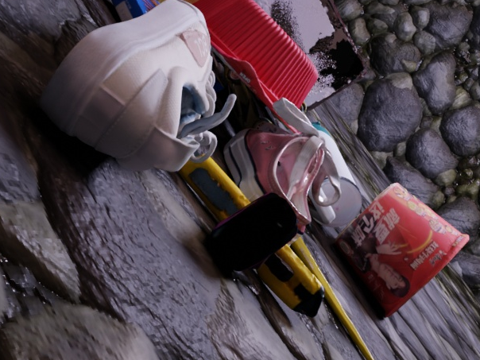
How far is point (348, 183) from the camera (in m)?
0.949
